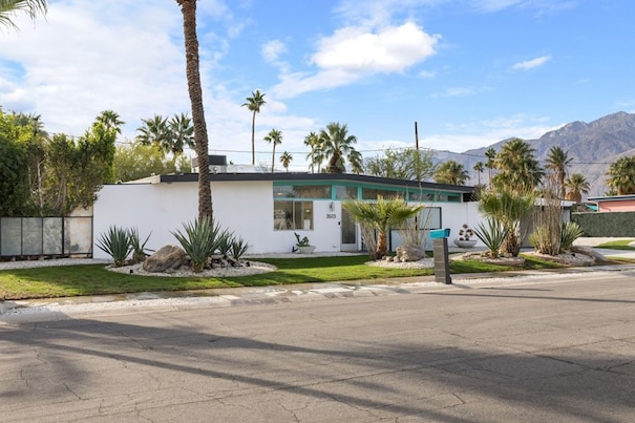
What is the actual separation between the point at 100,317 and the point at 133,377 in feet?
15.2

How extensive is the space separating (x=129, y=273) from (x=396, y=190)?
51.7ft

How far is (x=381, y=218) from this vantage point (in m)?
19.8

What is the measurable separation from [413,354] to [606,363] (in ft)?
7.10

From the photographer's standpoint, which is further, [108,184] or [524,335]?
[108,184]

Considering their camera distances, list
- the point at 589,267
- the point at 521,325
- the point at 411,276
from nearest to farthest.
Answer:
the point at 521,325, the point at 411,276, the point at 589,267

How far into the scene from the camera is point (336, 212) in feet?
83.2

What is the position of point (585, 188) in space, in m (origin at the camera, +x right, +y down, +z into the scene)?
(36.63, -3.15, 73.52)

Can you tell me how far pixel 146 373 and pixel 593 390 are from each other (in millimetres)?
4603

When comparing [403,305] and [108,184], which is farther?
[108,184]

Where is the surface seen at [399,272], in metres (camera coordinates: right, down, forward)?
(2.58, 1.92, 16.91)

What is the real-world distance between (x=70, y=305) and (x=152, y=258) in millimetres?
5331

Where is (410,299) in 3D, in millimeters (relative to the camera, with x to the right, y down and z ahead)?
(2076, 1960, 11903)

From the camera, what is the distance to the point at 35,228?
20.7 metres

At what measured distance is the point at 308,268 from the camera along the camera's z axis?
1788 centimetres

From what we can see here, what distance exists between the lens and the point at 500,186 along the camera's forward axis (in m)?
21.1

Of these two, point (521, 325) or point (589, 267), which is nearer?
point (521, 325)

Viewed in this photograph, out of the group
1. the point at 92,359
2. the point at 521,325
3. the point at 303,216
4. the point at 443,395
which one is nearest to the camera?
the point at 443,395

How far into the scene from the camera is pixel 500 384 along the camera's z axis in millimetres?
5333

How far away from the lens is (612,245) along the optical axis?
3223 centimetres

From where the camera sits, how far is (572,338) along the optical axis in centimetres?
744

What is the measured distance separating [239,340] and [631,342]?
209 inches

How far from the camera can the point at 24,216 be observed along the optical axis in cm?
2065
